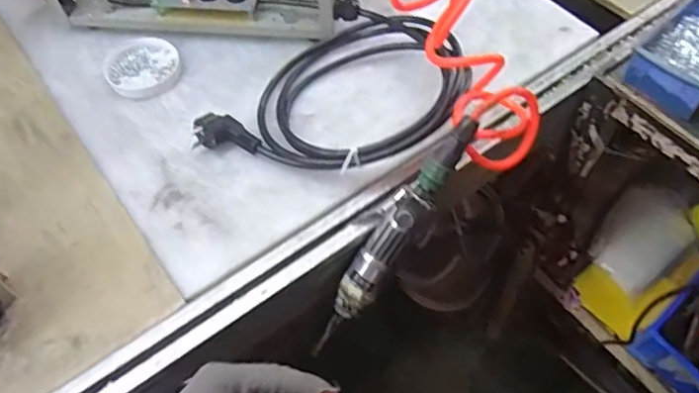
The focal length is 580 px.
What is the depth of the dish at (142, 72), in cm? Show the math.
Edge pixels: (102, 69), (182, 69)
True size ≈ 9.7 cm
Apparent size = 182 − 102 = 80 px
Depth = focal length × true size / apparent size = 580 × 9.7 / 80 = 70.3 cm
